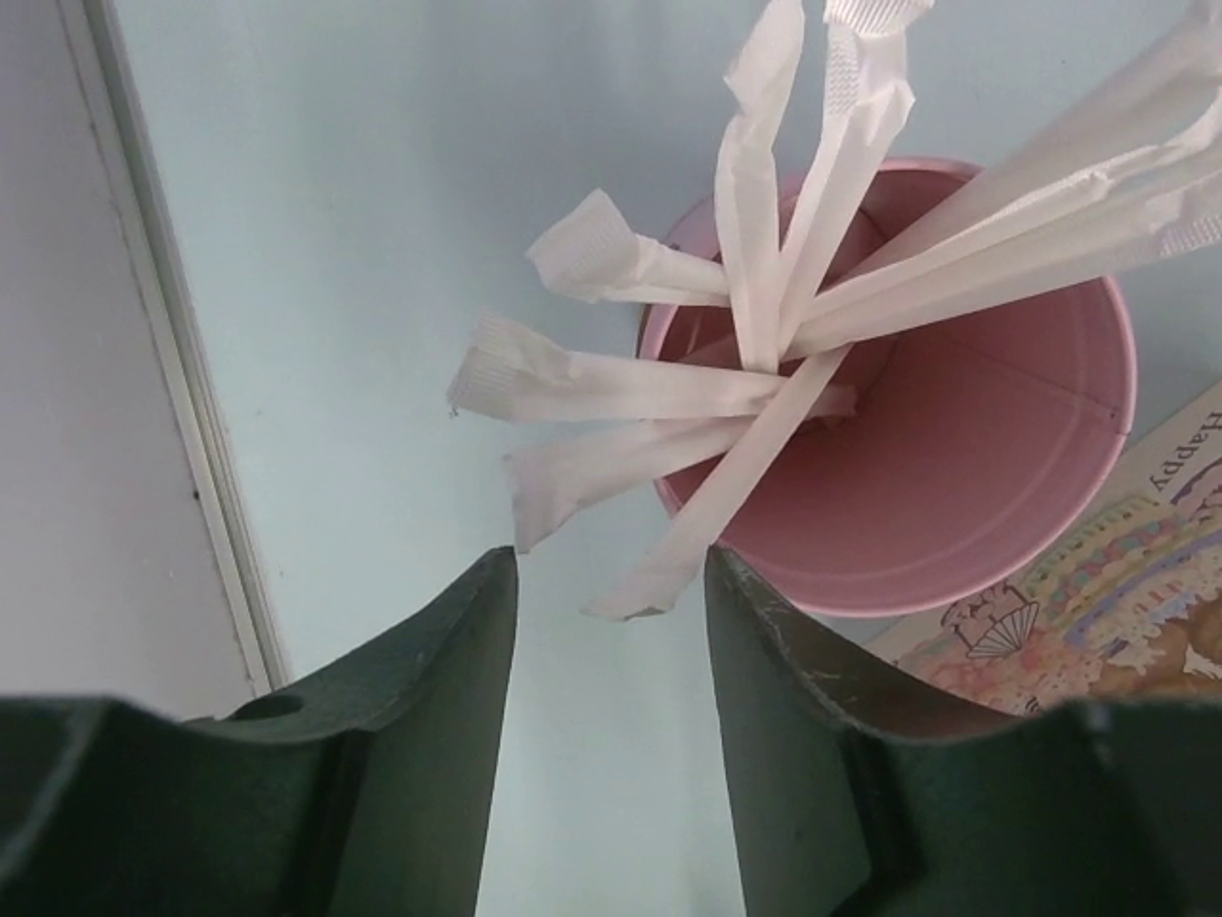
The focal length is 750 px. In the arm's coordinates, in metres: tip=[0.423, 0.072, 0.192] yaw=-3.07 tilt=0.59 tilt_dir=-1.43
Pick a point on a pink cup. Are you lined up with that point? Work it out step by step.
Pink cup: pixel (986, 434)
Spot straight below the gripper: (632, 385)
Offset right in the picture ≈ 0.104 m
Offset up in the picture ≈ 0.007 m (measured in the arm's xy plane; from this camera angle, the point appears below the landing spot)
Picture right, in the arm's axes = (cos(yaw), sin(yaw)) = (cos(-3.07), sin(-3.07)) = (-0.997, -0.072)
Picture up, in the arm's axes = (-sin(yaw), cos(yaw)) = (0.072, -0.997)
Move = offset right × picture right + offset up × picture up = 0.104 × (-0.997, -0.072) + 0.007 × (0.072, -0.997) = (-0.103, -0.014) m
Goal = tip + move = (0.423, 0.072) + (-0.103, -0.014) = (0.320, 0.058) m
Length of the move = √((-0.103)² + (-0.014)²) = 0.104 m
Lined up (within 0.02 m)? 0.104 ≥ 0.02, so no
